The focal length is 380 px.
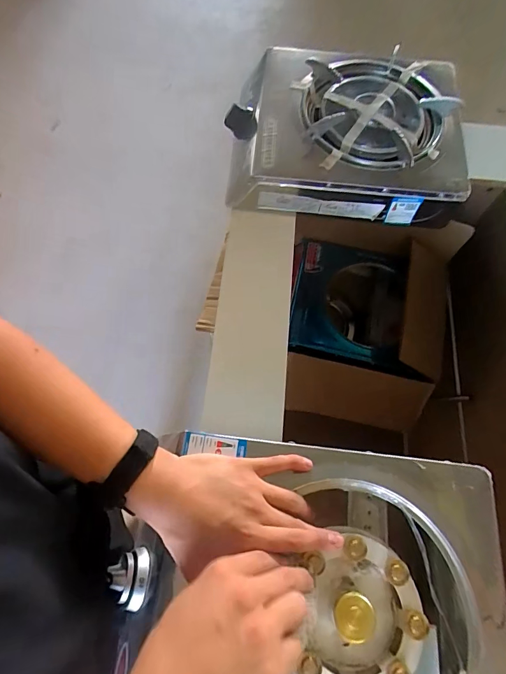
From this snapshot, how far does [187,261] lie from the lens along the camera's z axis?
1.77 m

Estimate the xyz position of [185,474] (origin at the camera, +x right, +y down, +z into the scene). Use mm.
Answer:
(-62, 127, 350)

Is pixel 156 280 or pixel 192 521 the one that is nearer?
pixel 192 521

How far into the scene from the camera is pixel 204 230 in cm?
161.2

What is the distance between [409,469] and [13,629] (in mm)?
355

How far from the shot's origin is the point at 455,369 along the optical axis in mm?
970

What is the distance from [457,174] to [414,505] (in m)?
0.49

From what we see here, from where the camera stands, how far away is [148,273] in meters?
1.91

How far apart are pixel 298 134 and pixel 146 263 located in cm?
144.2

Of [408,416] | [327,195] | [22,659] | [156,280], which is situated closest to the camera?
[22,659]

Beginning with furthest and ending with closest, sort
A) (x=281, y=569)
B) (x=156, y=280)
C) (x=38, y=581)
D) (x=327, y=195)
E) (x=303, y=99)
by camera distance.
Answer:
(x=156, y=280) → (x=303, y=99) → (x=327, y=195) → (x=281, y=569) → (x=38, y=581)

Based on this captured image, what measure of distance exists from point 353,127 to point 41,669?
73.0 cm

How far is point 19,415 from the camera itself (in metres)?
0.30

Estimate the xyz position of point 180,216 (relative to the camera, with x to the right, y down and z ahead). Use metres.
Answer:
(-0.325, -0.539, 1.699)

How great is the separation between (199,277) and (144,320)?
569 millimetres

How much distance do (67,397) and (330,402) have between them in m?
0.71

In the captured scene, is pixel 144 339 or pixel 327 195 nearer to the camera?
pixel 327 195

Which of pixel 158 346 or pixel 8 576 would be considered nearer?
pixel 8 576

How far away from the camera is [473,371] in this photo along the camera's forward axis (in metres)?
0.94

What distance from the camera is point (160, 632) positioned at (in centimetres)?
26.1

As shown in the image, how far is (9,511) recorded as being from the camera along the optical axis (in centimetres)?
26.6

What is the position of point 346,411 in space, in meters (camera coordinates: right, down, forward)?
(0.229, 0.184, 0.928)

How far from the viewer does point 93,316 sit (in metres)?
2.15
